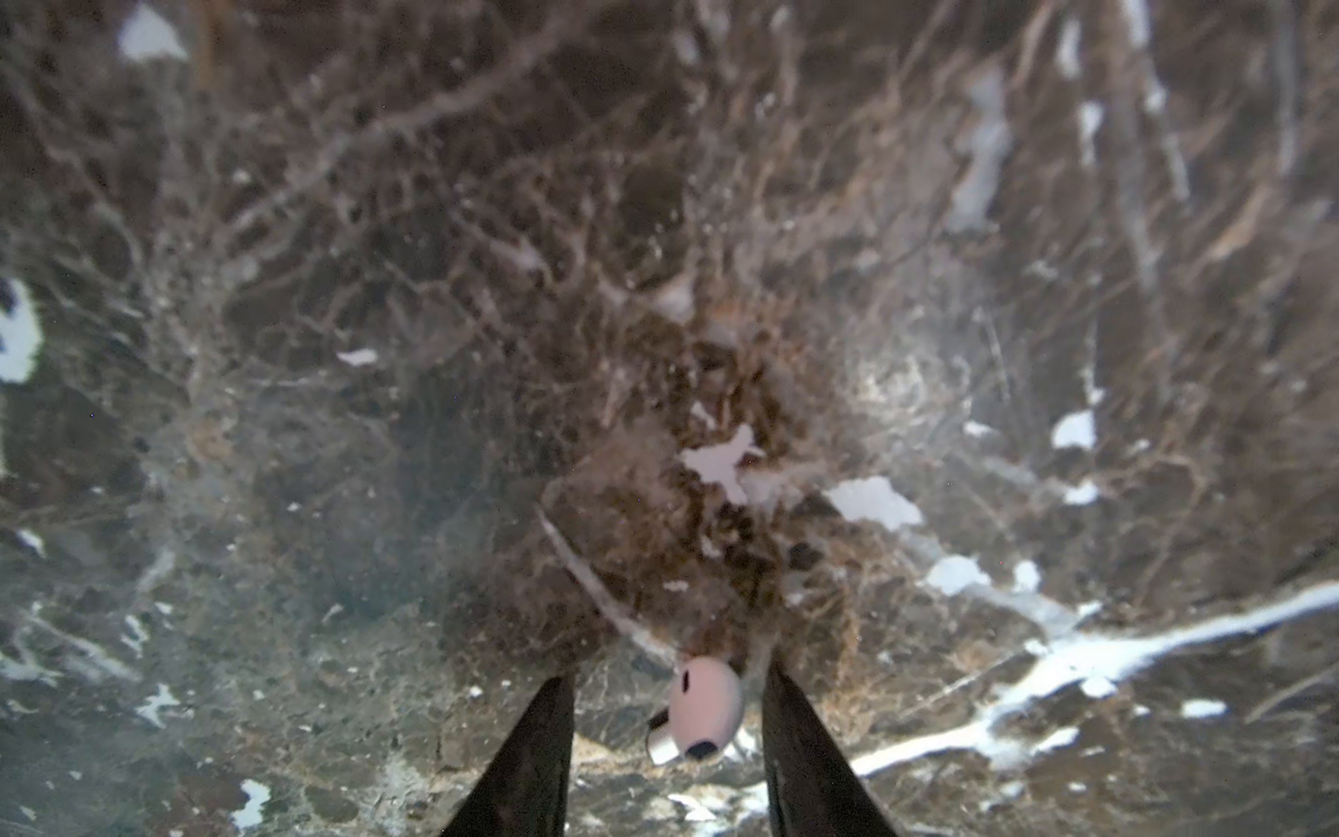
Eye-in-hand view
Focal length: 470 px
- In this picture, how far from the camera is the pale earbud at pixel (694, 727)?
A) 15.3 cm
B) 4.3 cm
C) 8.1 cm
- C) 8.1 cm
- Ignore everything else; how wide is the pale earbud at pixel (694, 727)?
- 1.3 cm
